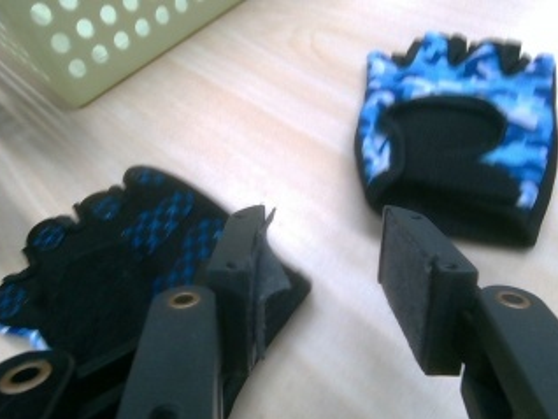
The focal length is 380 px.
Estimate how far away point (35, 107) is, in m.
0.231
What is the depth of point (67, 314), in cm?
13.7
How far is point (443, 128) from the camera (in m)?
0.167
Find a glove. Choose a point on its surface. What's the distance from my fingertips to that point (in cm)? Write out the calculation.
Where the fingertips would meet: pixel (318, 232), depth: about 11.2 cm
Glove: pixel (455, 144), depth: about 16.1 cm
Forward = object depth - fingertip depth = 16.1 - 11.2 = 4.9 cm
Right of the fingertips: about 6.1 cm
Down from the fingertips: about -3.4 cm
Distance = sqrt(forward^2 + right^2 + down^2) = sqrt(4.9^2 + 6.1^2 + (-3.4)^2) = 8.5 cm
